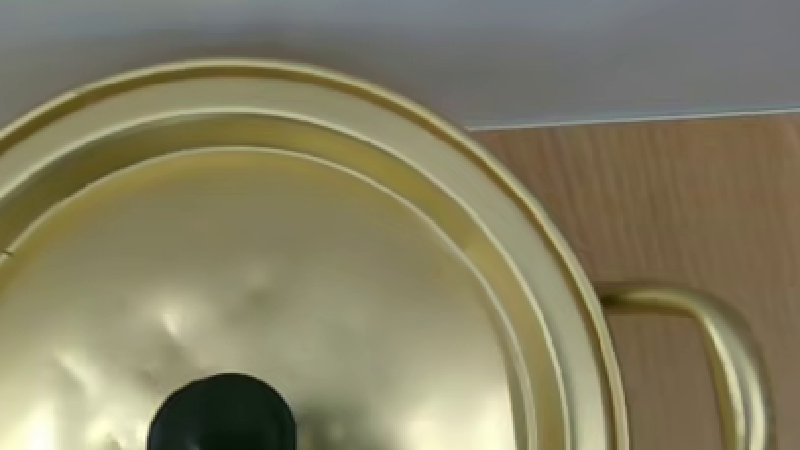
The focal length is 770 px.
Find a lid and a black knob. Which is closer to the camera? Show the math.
Lid: pixel (274, 311), depth ~ 16.7 cm
Black knob: pixel (223, 441), depth ~ 14.3 cm
Compare the depths: 14.3 < 16.7
Closer: black knob
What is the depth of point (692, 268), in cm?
23.8
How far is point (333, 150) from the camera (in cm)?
16.6
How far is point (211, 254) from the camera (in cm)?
16.9
